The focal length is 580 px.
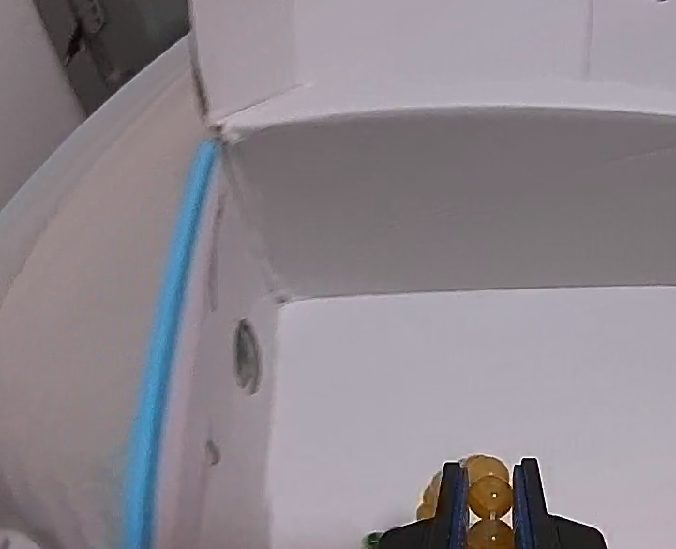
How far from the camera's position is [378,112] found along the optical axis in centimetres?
22.2

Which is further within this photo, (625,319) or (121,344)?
(121,344)

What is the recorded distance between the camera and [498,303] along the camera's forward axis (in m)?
0.300

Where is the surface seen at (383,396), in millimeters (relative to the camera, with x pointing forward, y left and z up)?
(278, -22, -60)

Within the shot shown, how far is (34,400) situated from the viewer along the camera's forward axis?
318mm

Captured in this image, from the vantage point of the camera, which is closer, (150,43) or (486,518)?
(486,518)

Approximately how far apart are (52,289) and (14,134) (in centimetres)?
55.0

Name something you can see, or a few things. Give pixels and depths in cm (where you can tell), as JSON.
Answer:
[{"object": "yellow bead bracelet", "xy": [490, 496]}, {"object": "open white box", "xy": [540, 219], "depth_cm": 25.9}]

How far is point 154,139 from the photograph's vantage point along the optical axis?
15.86 inches

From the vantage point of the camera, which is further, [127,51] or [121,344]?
[127,51]

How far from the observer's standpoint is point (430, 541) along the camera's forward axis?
8.6 cm

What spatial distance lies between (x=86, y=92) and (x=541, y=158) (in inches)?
29.54

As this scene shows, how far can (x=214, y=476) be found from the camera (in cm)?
20.1

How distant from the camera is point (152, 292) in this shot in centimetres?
33.0

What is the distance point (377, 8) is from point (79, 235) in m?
0.268

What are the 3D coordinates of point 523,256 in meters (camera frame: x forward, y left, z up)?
(0.281, -0.093, 0.010)

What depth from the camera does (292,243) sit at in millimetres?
282

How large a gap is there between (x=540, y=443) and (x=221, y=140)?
7.75 inches
